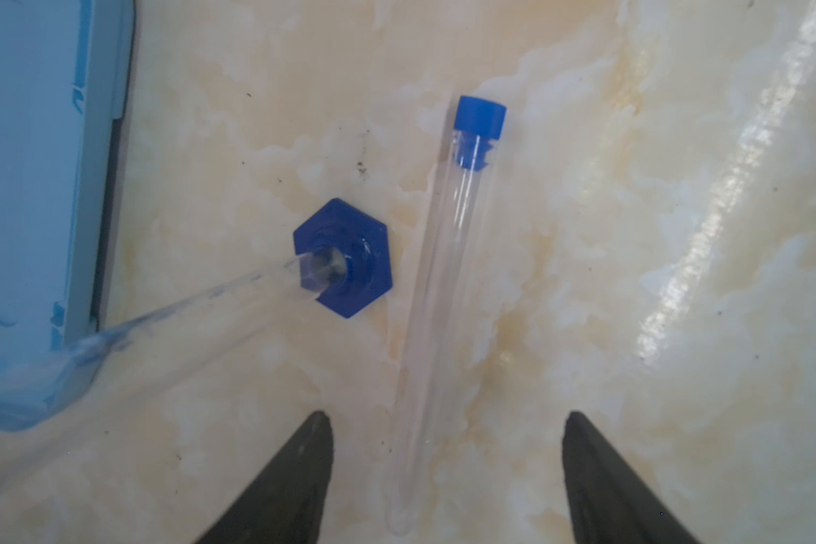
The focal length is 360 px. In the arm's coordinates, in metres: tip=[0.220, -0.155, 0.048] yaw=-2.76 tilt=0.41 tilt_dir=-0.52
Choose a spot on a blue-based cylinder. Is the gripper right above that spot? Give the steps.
Blue-based cylinder: at (341, 259)
Where the gripper would land: (471, 350)
Offset right in the image ≈ -0.047 m
Offset up in the image ≈ 0.034 m
Image right, in the arm's axes = (cos(yaw), sin(yaw)) = (cos(-2.76), sin(-2.76)) = (-0.928, -0.372)
Image up, in the arm's axes = (-sin(yaw), cos(yaw)) = (0.372, -0.928)
Move = offset right × image right + offset up × image up = -0.047 × (-0.928, -0.372) + 0.034 × (0.372, -0.928) = (0.056, -0.014) m
Goal = tip + move = (0.220, -0.155) + (0.056, -0.014) = (0.276, -0.169) m
Length of the move = √(0.056² + (-0.014)²) = 0.058 m
Lined up (within 0.02 m)? 0.058 ≥ 0.02, so no
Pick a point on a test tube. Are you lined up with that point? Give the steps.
Test tube: at (442, 267)
Where the gripper would land: (471, 350)
Offset right in the image ≈ -0.011 m
Offset up in the image ≈ 0.030 m
Image right, in the arm's axes = (cos(yaw), sin(yaw)) = (cos(-2.76), sin(-2.76)) = (-0.928, -0.372)
Image up, in the arm's axes = (-sin(yaw), cos(yaw)) = (0.372, -0.928)
Move = offset right × image right + offset up × image up = -0.011 × (-0.928, -0.372) + 0.030 × (0.372, -0.928) = (0.021, -0.024) m
Goal = tip + move = (0.220, -0.155) + (0.021, -0.024) = (0.241, -0.179) m
Length of the move = √(0.021² + (-0.024)²) = 0.032 m
Lined up (within 0.02 m)? 0.032 ≥ 0.02, so no
